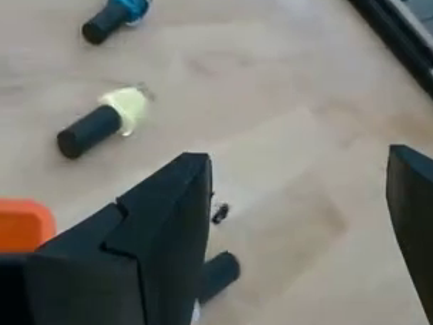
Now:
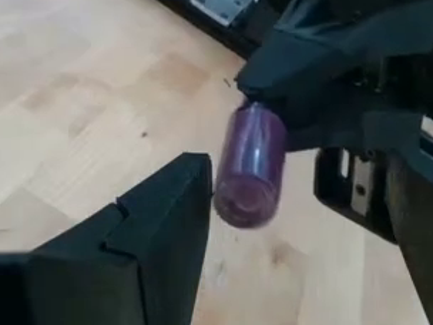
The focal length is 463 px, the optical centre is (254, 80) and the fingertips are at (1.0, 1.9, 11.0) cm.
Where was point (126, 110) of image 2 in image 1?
[375, 143]
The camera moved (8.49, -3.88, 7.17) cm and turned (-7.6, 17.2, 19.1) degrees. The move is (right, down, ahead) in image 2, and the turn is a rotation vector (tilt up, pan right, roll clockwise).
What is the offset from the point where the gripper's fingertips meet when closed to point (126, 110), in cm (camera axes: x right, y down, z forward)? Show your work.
Same point in image 1: (375, 143)
Lens distortion: small
Without the rotation = (375, 143) rotated by (7.6, -17.2, -19.1) degrees = (239, 62)
Disparity in x = 239 - 126 = 113 px
Pixels from centre = 239 - 254 = -15 px
Depth = (focal length * move right - pixels from centre * move ahead) / disparity = (463 * 8.49 - (-15) * 7.17) / 113 = (3930.87 - (-107.55)) / 113 = 4038.42 / 113 = 35.7 cm
Right of the camera = (x - centre x) * depth / focal length = (126 - 254) * 35.7 / 463 = -9.9 cm
Down from the camera = (y - centre y) * depth / focal length = (110 - 80) * 35.7 / 463 = 2.3 cm
Offset = (right, down, depth) - fingertips = (-9.9, 2.3, 35.7) - (1.0, 1.9, 11.0) = (-10.9, 0.4, 24.7) cm
Between the fingers? no
